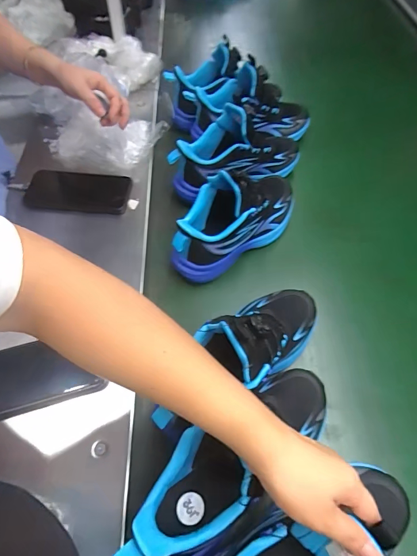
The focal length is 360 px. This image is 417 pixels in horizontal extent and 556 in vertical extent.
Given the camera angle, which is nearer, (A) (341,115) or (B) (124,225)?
(B) (124,225)

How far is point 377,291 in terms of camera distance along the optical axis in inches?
21.84

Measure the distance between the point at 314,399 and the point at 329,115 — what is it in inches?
41.80

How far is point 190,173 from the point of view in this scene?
0.577 m

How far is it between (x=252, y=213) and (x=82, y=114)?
410 millimetres

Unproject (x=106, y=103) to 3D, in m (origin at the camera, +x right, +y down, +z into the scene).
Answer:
(-0.165, -0.284, 0.569)

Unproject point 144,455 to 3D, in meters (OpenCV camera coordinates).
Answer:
(-0.069, 0.193, 0.405)

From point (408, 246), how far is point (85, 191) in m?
0.584

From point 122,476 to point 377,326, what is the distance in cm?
39.1

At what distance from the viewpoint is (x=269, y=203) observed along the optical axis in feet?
1.816

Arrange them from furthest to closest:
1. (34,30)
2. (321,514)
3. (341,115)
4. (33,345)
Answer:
(341,115), (34,30), (33,345), (321,514)

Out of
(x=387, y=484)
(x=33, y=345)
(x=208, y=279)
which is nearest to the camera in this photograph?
(x=387, y=484)

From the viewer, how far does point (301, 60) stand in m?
1.022

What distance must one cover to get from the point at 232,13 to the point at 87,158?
0.820m

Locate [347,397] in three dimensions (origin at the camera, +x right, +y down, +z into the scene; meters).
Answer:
(0.180, 0.154, 0.464)

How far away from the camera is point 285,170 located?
2.135ft

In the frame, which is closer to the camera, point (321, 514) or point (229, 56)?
point (321, 514)

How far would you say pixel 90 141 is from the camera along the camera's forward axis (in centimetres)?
65.0

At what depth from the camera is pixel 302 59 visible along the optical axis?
40.29 inches

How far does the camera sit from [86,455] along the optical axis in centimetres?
40.9

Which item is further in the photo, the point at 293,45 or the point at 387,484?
the point at 293,45

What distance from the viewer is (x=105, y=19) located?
2.767 ft

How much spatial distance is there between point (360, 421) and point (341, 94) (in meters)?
1.060
